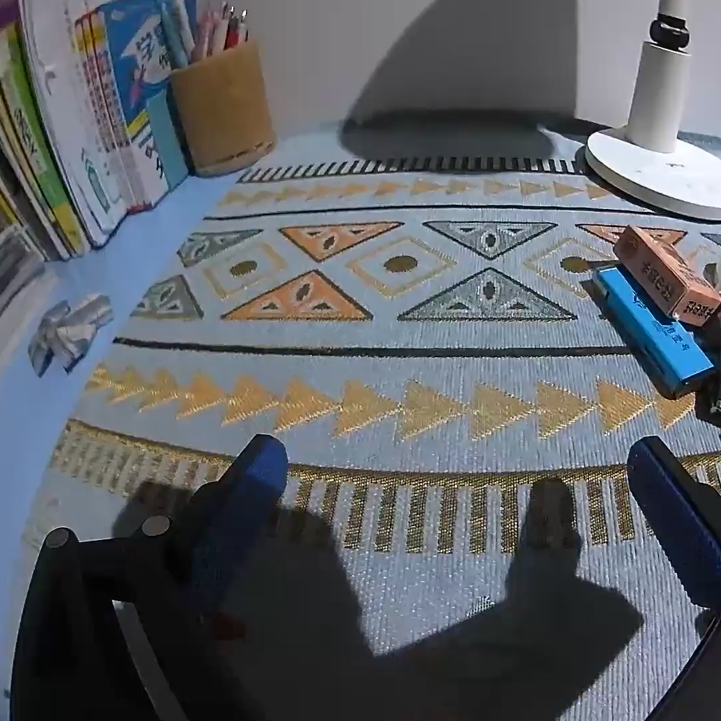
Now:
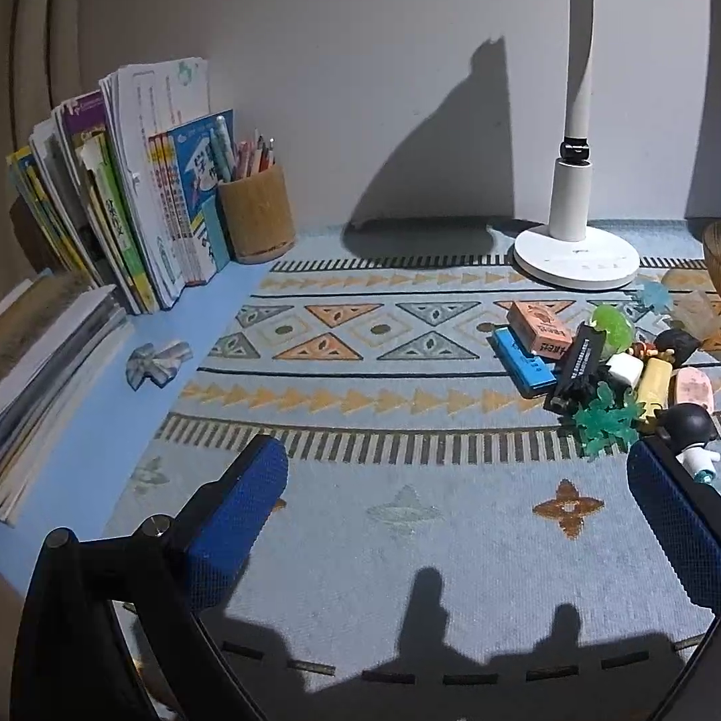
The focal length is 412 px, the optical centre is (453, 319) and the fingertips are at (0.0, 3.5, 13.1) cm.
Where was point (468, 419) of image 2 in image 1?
[579, 445]
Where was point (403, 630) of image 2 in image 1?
out of view
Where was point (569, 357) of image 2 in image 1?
out of view
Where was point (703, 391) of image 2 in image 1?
out of view
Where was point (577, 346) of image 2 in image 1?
out of view
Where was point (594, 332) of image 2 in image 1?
out of view
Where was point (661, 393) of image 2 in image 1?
out of view
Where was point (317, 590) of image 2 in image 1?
out of view
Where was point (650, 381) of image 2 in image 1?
out of view
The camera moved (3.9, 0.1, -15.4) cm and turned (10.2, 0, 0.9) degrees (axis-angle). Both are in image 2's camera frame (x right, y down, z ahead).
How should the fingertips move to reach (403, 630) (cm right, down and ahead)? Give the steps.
In image 1: out of view, so can't triangulate
Estimated depth ≈ 16.6 cm
Right of the camera ≈ -2.6 cm
Down from the camera ≈ 16.0 cm
Offset = (right, down, depth) − fingertips = (-2.6, 16.0, 16.6) − (0.0, 3.5, 13.1) = (-2.6, 12.5, 3.5) cm
Is that point where the fingertips would close? no
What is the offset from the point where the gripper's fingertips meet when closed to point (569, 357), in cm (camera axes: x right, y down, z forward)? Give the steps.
In image 1: out of view, so can't triangulate
Estimated depth ≈ 31.2 cm
Right of the camera ≈ 9.0 cm
Down from the camera ≈ 2.9 cm
Offset = (right, down, depth) − fingertips = (9.0, 2.9, 31.2) − (0.0, 3.5, 13.1) = (9.0, -0.6, 18.1) cm
Is that point where the fingertips would close? no
